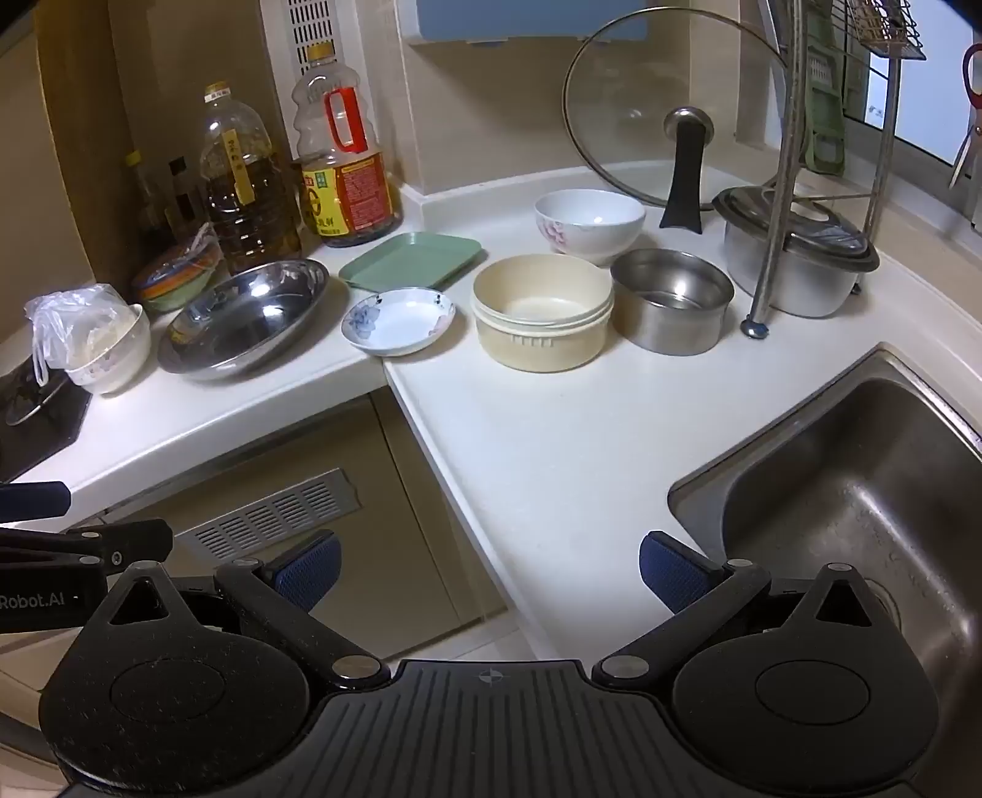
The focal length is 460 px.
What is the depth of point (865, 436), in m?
0.410
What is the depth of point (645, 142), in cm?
59.2
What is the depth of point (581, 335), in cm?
34.1
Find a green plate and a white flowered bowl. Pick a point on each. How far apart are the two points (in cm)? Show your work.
Green plate: at (410, 259), depth: about 52.0 cm
White flowered bowl: at (397, 322), depth: about 42.3 cm
Difference in the image plane: about 10.3 cm
Depth difference = 52.0 - 42.3 = 9.7 cm
Straight-line distance = sqrt(difference in the image plane^2 + depth difference^2) = sqrt(10.3^2 + 9.7^2) = 14.1 cm
